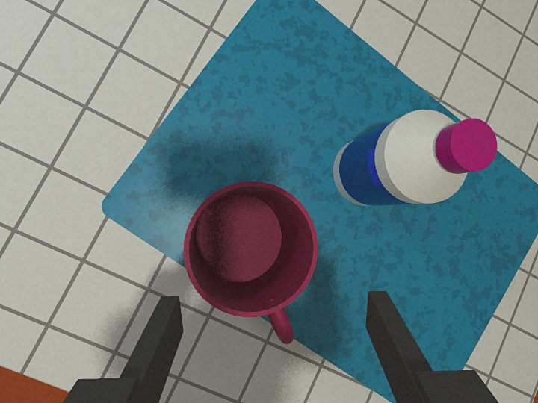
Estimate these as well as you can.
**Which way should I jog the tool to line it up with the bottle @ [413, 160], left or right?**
right

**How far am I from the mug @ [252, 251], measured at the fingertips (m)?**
0.147 m

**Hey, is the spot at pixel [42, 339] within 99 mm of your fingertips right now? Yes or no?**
no

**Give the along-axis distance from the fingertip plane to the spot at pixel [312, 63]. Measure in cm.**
21.2 cm

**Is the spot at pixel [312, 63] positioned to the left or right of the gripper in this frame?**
right

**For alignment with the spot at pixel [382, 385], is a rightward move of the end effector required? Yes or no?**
yes

